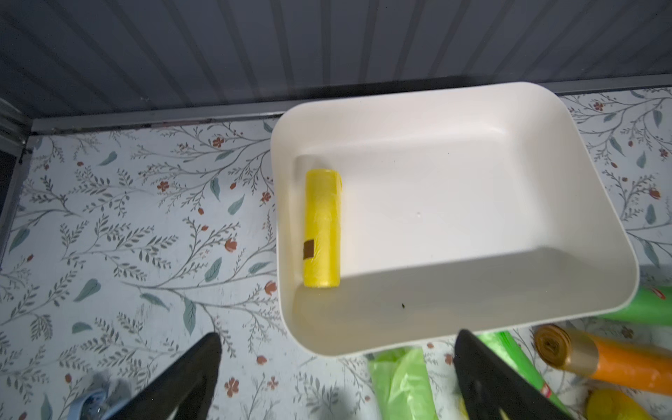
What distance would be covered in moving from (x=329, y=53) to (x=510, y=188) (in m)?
0.312

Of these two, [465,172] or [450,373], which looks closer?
[450,373]

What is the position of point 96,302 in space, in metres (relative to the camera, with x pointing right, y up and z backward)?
(-0.288, -0.104, -0.283)

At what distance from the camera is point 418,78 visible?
0.383 meters

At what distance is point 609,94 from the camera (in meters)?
0.390

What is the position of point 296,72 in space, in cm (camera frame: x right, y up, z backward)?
(-5.8, 19.0, -35.0)

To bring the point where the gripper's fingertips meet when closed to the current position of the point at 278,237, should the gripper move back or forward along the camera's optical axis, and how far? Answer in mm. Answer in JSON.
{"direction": "forward", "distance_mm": 141}

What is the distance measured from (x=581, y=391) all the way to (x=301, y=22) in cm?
51.7

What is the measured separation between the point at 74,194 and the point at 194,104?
19.7 cm

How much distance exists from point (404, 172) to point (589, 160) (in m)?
0.204

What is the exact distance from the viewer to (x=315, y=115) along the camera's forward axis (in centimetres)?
29.2

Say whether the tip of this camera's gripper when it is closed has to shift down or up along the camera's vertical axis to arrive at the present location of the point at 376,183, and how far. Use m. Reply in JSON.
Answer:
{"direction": "up", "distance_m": 0.085}

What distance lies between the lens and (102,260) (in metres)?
0.296

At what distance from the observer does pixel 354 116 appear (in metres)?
0.303

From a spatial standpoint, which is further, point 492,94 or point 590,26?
point 590,26

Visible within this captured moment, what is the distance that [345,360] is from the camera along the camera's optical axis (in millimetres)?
273

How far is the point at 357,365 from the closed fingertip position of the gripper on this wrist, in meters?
0.214

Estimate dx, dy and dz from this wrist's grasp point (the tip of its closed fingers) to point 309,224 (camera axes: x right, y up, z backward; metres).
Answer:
(-0.030, 0.035, -0.177)

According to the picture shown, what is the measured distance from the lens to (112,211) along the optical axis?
314mm

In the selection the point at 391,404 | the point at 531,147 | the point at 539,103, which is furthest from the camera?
the point at 531,147

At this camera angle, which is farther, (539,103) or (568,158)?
(539,103)

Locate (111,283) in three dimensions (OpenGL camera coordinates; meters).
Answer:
(-0.277, -0.085, -0.289)

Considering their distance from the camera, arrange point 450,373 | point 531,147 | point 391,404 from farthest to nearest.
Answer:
point 531,147, point 450,373, point 391,404

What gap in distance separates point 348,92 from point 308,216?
0.758 ft

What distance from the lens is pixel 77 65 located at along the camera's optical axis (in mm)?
305

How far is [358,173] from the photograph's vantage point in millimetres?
332

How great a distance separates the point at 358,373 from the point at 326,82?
1.246 feet
